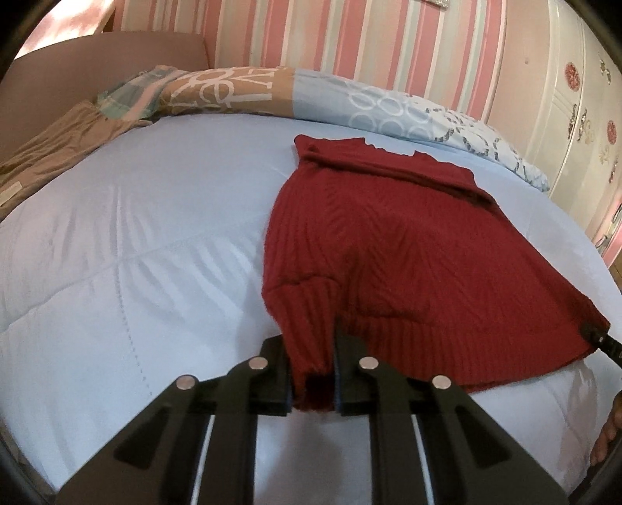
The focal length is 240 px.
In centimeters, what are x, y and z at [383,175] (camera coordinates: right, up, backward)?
(11.9, 13.2, -36.7)

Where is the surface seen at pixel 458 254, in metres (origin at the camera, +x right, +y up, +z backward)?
(0.163, 0.001, -0.232)

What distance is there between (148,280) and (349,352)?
0.179 meters

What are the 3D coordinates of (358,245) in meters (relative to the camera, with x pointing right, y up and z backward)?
(0.042, 0.009, -0.212)

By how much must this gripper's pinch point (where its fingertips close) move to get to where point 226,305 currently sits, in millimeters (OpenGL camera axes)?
(-63, -3, -40)

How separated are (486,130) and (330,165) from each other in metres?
1.065

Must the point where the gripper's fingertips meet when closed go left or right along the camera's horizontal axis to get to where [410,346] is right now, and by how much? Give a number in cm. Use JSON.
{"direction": "right", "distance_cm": 6.6}

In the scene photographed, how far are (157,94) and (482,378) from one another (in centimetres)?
123.1

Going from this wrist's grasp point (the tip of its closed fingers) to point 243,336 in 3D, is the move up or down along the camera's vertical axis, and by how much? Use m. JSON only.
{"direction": "down", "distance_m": 0.021}

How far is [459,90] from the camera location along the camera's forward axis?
120.5cm

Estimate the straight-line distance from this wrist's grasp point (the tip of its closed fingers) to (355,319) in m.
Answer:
0.039

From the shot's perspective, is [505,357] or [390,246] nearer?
[505,357]

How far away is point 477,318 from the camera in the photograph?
165 millimetres

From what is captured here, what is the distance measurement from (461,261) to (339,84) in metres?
0.760

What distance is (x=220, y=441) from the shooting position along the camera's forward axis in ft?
0.143

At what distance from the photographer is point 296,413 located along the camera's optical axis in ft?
0.389

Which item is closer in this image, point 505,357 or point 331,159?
point 505,357

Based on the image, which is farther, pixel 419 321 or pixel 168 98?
pixel 168 98

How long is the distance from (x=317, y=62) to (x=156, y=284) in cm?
176.0

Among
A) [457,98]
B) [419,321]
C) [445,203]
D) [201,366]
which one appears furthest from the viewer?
[457,98]

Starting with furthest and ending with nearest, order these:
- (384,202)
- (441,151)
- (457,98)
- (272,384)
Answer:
(457,98) > (441,151) > (384,202) > (272,384)

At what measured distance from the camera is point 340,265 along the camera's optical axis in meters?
0.186

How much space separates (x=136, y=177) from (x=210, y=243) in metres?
0.259

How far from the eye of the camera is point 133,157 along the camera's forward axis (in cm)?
39.1

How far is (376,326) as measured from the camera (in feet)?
0.501

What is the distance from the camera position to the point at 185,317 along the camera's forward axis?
15.5 cm

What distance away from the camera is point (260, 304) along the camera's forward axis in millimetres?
176
